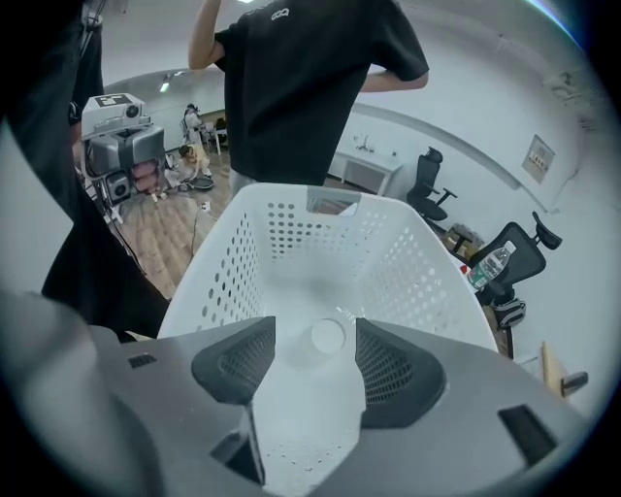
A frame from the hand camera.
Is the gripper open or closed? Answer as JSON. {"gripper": "open"}
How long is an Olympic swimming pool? 50 metres
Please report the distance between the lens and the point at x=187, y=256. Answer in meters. 1.19 meters
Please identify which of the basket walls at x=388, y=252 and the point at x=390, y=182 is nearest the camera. The basket walls at x=388, y=252
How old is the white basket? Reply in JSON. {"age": null, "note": "can't tell from the photo"}
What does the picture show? A gripper reaches over a white perforated basket in a room with people, office chairs and a wooden-looking floor.
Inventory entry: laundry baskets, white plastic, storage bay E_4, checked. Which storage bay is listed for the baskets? The baskets are listed in storage bay E_4.
